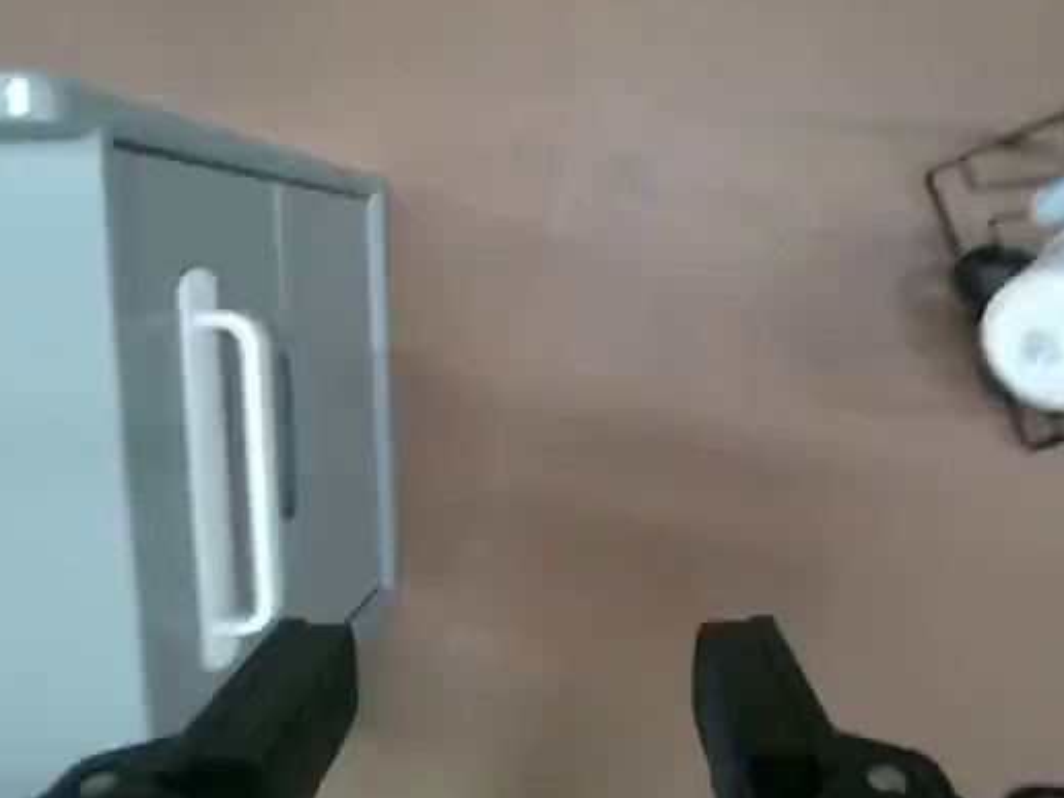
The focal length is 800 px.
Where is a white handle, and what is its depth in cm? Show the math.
Position in the image: (201, 314)
Edge pixels: (223, 310), (243, 638)
Size in pixels = sqrt((243 - 223)^2 + (638 - 310)^2) = 329 px
Physical size: about 16.9 cm
Depth = focal length * physical size / size in pixels = 800 * 16.9 / 329 = 41.1 cm
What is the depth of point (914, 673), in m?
0.643
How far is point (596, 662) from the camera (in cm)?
66.9
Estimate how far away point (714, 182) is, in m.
0.602
